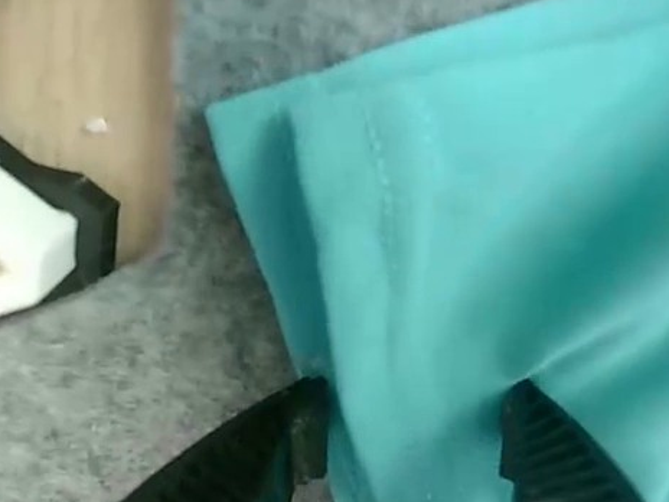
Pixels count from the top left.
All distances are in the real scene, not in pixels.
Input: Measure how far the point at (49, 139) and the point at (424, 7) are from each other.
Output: Looks like 62 mm.
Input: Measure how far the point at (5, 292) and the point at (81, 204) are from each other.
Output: Looks like 18 mm.
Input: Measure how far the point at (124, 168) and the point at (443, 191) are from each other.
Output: Looks like 51 mm.
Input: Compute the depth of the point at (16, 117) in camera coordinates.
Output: It's about 105 mm away.
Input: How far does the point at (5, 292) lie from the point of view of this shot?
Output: Approximately 98 mm.
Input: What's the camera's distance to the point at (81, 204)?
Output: 106 mm, roughly.
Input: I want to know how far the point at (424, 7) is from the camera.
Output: The point at (424, 7) sits about 91 mm away.
